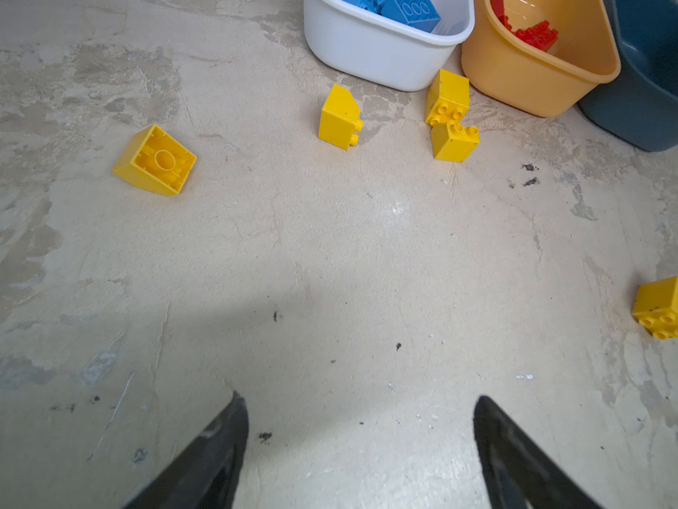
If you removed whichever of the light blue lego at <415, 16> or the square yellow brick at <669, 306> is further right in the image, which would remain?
The light blue lego
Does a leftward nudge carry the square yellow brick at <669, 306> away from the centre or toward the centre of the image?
Toward the centre
